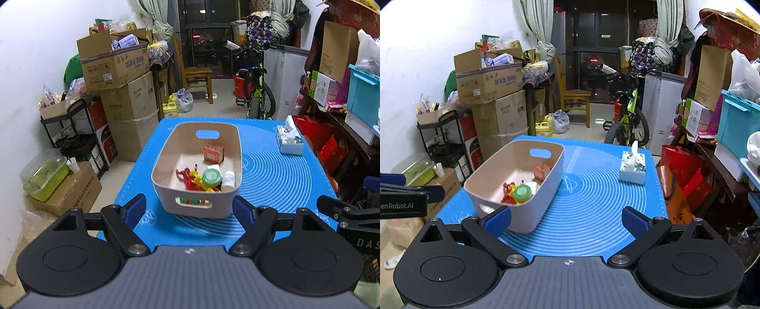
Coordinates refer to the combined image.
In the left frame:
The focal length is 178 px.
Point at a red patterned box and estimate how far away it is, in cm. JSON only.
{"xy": [213, 154], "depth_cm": 56.6}
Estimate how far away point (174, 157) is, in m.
0.56
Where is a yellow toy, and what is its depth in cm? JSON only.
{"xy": [198, 182], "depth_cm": 47.4}
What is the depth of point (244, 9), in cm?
227.0
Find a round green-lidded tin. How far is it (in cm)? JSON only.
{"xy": [210, 176], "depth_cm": 44.9}
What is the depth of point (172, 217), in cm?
43.3
